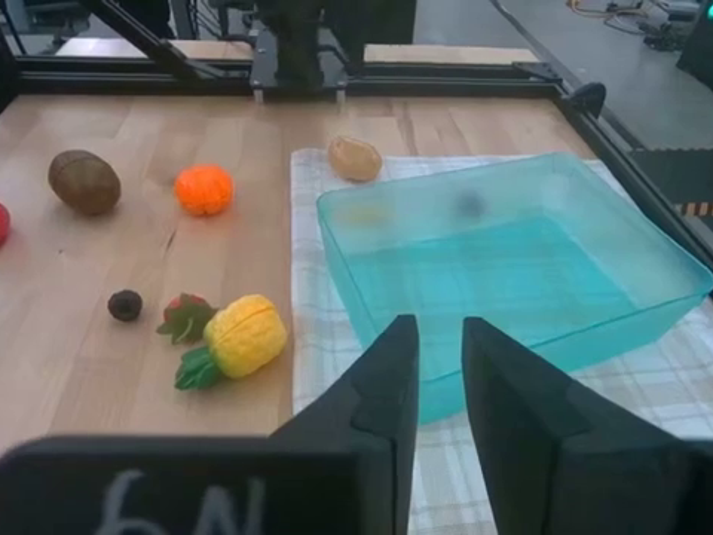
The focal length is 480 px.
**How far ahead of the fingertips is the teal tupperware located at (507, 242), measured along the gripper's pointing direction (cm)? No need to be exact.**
35

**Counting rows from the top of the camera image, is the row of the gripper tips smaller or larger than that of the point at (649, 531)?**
smaller

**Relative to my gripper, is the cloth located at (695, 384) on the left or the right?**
right

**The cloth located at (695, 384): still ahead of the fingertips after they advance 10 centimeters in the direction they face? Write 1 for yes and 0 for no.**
1

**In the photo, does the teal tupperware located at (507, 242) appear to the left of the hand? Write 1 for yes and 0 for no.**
0

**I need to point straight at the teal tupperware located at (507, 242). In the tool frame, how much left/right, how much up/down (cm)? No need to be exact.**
right: 10, then down: 9

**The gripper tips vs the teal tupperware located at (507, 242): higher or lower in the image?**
lower

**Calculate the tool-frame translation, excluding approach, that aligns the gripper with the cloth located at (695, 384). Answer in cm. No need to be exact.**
right: 22, then down: 16

